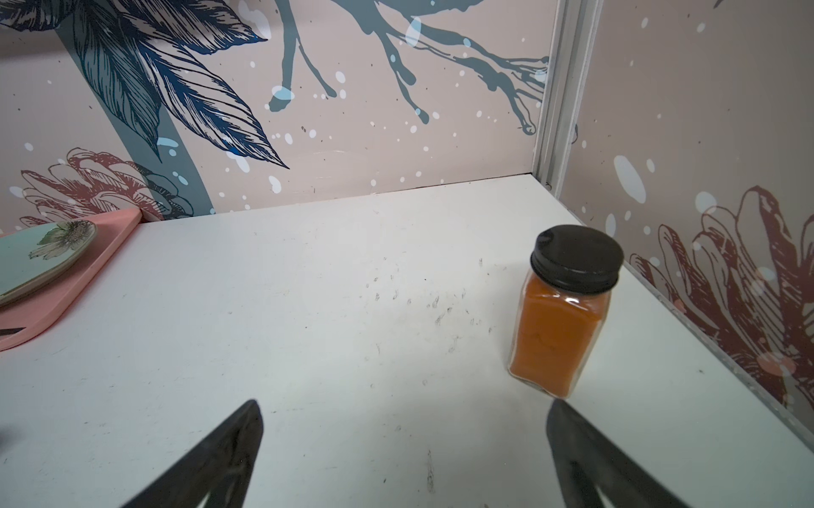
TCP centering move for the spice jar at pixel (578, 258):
9 cm right, then 2 cm up
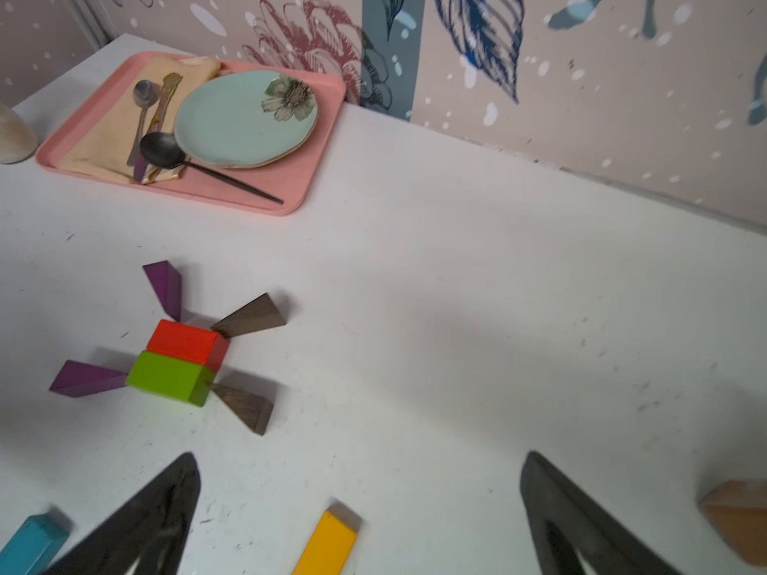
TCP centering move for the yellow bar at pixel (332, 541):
2 cm left, then 18 cm down
